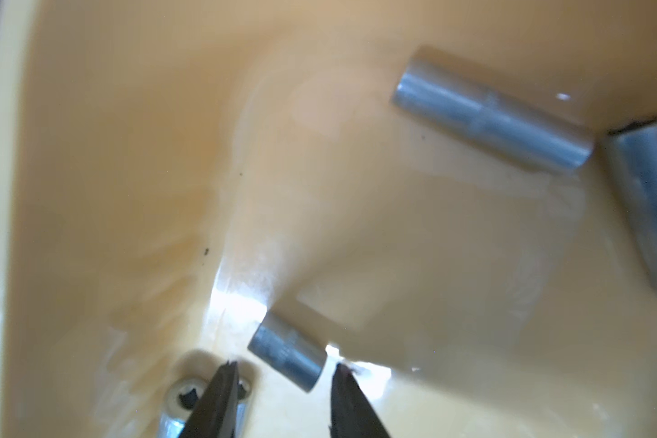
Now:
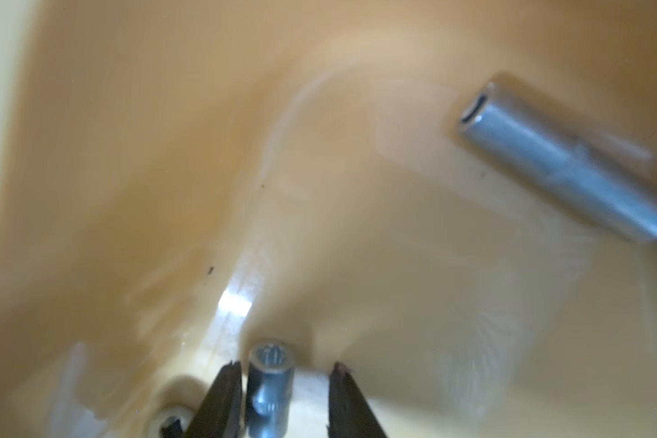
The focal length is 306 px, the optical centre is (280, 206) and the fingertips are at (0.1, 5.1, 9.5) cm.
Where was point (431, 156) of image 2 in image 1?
[380, 128]
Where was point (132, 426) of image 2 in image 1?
[153, 397]
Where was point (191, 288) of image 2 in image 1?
[189, 268]
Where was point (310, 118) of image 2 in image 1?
[272, 111]
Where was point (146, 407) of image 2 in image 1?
[165, 380]
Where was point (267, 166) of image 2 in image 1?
[240, 156]
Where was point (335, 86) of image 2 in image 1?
[289, 81]
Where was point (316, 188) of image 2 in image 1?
[285, 171]
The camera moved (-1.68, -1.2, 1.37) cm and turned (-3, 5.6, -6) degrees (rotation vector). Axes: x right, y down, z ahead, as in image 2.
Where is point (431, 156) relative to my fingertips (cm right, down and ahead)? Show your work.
Match in image 1: (380, 128)
Lens distortion: small
With the camera's turn undone = (380, 128) rotated by (3, -5.6, 6) degrees = (357, 122)
Shift in x = 357 - 431 = -74 px
Pixels from centre = 357 - 280 = 77 px
Depth = (focal length * move right - pixels from centre * move ahead) / shift = (306 * (-1.68) - 77 * 1.37) / (-74) = (-514.08 - 105.49) / (-74) = -619.57 / (-74) = 8.4 cm
Right of the camera = (x - centre x) * depth / focal length = (431 - 280) * 8.4 / 306 = 4.1 cm
Down from the camera = (y - centre y) * depth / focal length = (156 - 206) * 8.4 / 306 = -1.4 cm
From the fingertips = (right, down, depth) - fingertips = (4.1, -1.4, 8.4) - (0.1, 5.1, 9.5) = (4.0, -6.5, -1.1) cm
Between the fingers? no
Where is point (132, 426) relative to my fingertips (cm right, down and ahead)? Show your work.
Match in image 1: (153, 397)
Lens distortion: small
With the camera's turn undone = (153, 397) rotated by (3, -5.6, 6) degrees = (102, 368)
Shift in y = 368 - 426 = -58 px
Pixels from centre = 368 - 206 = 162 px
Depth = (focal length * move down - pixels from centre * move ahead) / shift = (306 * (-1.2) - 162 * 1.37) / (-58) = (-367.2 - 221.94) / (-58) = -589.14 / (-58) = 10.2 cm
Right of the camera ~ -5.0 cm
Down from the camera ~ 6.9 cm
From the fingertips = (right, down, depth) - fingertips = (-5.0, 6.9, 10.2) - (0.1, 5.1, 9.5) = (-5.1, 1.8, 0.7) cm
Between the fingers? no
